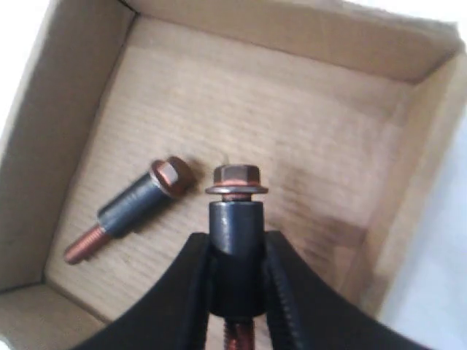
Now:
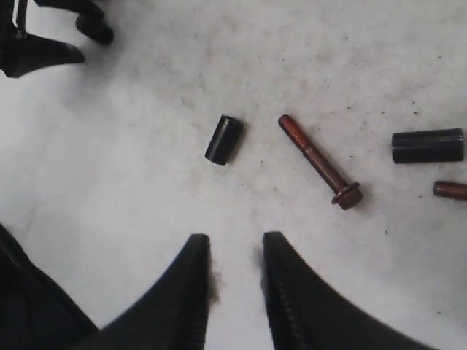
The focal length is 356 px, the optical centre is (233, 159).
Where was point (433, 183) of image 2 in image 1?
out of view
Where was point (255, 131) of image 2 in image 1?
out of view
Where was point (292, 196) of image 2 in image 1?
out of view
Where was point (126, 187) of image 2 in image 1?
out of view
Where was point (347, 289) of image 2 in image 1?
out of view
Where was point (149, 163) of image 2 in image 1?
out of view
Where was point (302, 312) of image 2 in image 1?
on the gripper
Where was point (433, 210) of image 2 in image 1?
out of view
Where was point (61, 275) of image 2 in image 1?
out of view
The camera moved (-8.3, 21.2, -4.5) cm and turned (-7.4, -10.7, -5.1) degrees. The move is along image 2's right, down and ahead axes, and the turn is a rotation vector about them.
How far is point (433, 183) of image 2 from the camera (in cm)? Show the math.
Same point in image 1: out of view, so can't triangulate
Depth by eye ≈ 20.8 cm
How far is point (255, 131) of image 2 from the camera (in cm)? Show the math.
Same point in image 1: out of view, so can't triangulate
Depth by eye ≈ 26.4 cm
